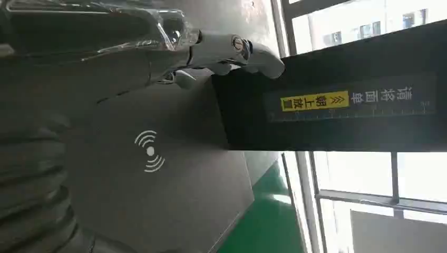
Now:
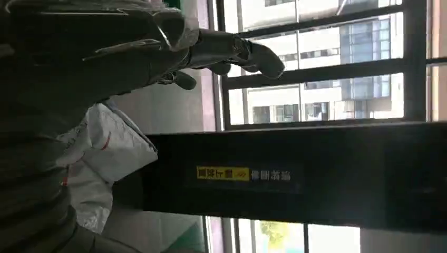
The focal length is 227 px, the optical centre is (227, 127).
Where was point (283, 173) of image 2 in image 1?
[401, 91]
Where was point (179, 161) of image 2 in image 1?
[259, 95]
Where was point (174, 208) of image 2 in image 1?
[260, 146]
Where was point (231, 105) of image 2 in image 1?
[296, 35]
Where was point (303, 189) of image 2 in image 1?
[433, 108]
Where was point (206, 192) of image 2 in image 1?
[295, 126]
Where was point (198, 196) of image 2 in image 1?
[285, 131]
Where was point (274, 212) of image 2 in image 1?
[386, 140]
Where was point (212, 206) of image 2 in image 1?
[303, 140]
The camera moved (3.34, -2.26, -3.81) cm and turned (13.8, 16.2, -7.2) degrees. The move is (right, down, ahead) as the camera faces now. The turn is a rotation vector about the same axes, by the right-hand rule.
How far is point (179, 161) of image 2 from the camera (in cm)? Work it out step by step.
Match in image 1: (259, 95)
Lens distortion: small
Without the rotation = (259, 95) rotated by (-13.8, -16.2, 7.2) degrees = (195, 150)
Shift in x = 195 - 179 = 16 px
Pixels from centre = 195 - 227 = -32 px
Depth = (focal length * move right - pixels from centre * move ahead) / shift = (227 * 3.34 - (-32) * (-3.81)) / 16 = (758.18 - 121.92) / 16 = 636.26 / 16 = 39.8 cm
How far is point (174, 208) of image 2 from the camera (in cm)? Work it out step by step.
Match in image 1: (260, 146)
Lens distortion: small
Without the rotation = (260, 146) rotated by (-13.8, -16.2, 7.2) degrees = (189, 204)
Shift in x = 189 - 174 = 15 px
Pixels from centre = 189 - 227 = -38 px
Depth = (focal length * move right - pixels from centre * move ahead) / shift = (227 * 3.34 - (-38) * (-3.81)) / 15 = (758.18 - 144.78) / 15 = 613.4 / 15 = 40.9 cm
